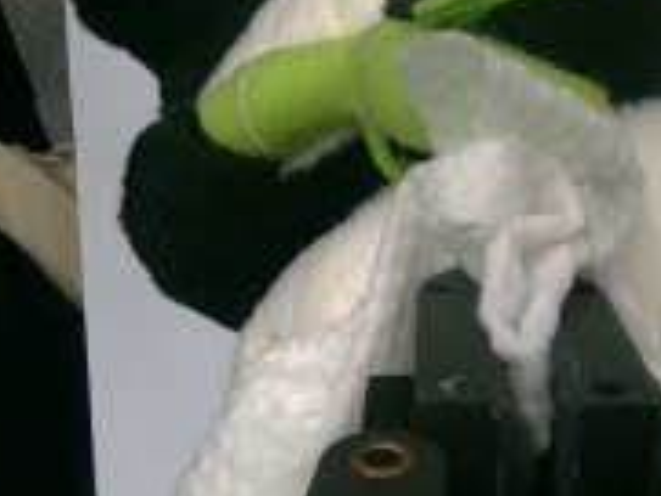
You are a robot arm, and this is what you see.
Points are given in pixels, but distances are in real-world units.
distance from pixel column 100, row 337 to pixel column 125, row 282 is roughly 19mm
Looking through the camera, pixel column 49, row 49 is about 1317mm away.
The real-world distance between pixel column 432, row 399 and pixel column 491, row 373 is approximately 7mm.
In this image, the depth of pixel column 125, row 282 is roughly 249mm.
